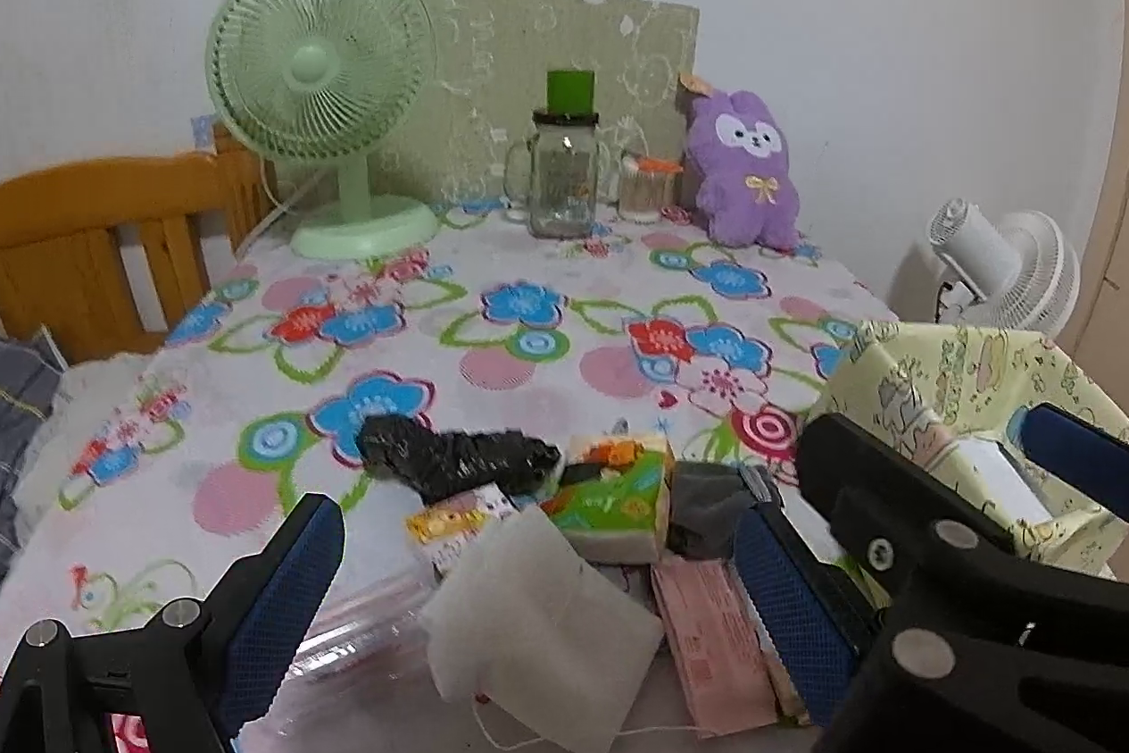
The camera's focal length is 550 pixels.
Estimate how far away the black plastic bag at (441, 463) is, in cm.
28.1
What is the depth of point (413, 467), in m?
0.271
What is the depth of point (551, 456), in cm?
28.3
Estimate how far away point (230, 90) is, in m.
0.411
